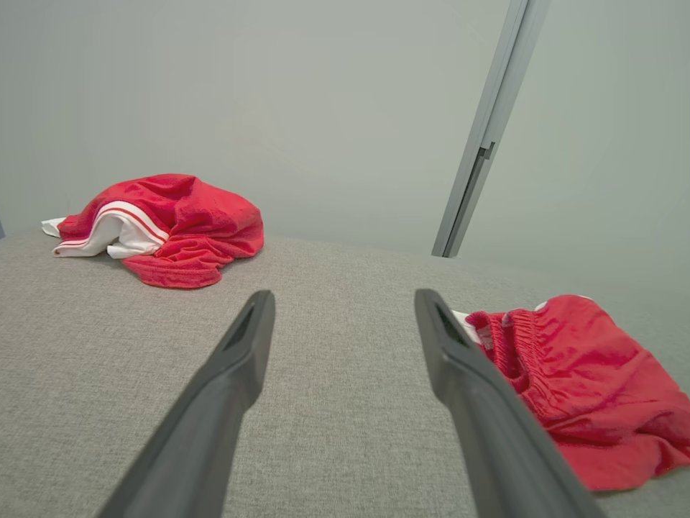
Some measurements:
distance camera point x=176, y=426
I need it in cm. About 6.2 cm
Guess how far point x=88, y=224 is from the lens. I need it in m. About 0.352 m
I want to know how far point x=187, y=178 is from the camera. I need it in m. About 0.356 m
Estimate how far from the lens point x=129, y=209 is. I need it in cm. About 32.3 cm
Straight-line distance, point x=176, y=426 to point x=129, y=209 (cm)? About 31.7 cm
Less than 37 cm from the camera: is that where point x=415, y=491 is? Yes
